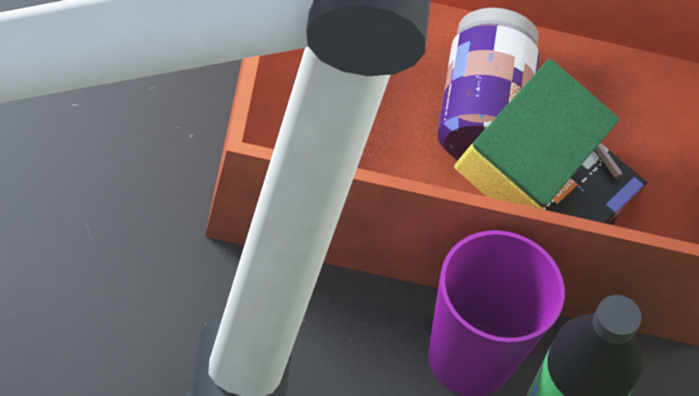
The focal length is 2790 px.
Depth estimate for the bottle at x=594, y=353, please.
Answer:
about 186 cm
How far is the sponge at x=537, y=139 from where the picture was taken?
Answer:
about 201 cm
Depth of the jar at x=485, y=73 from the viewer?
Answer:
about 207 cm
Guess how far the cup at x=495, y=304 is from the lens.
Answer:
about 202 cm
